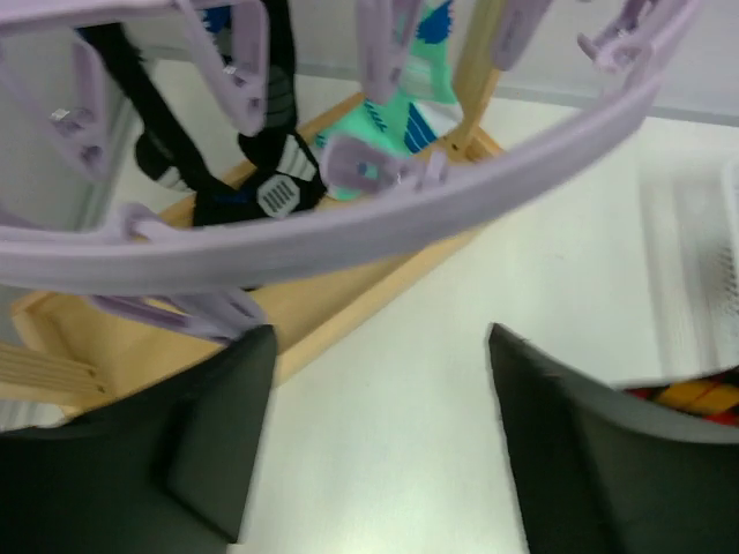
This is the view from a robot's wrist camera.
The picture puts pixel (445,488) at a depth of 48.1 cm.
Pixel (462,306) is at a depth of 55.0 cm.
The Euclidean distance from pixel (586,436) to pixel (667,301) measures 59.5 cm.
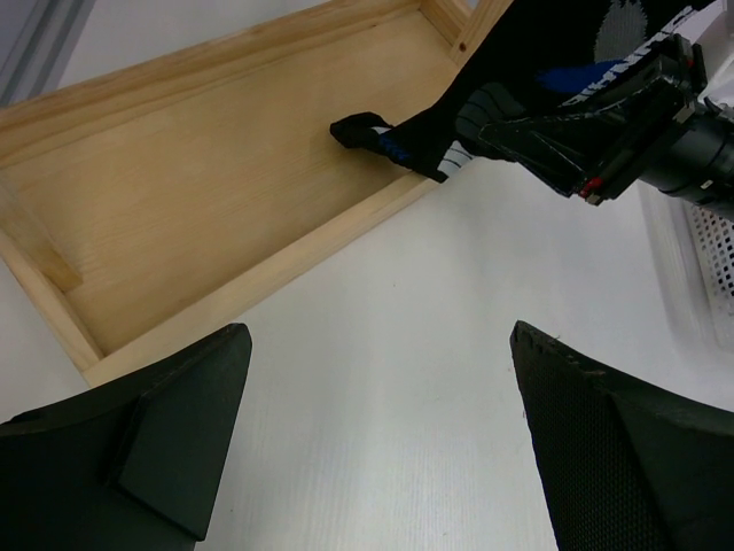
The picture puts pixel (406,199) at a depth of 45.9 cm.
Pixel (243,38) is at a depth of 44.8 cm.
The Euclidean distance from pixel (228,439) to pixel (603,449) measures 9.8 cm.
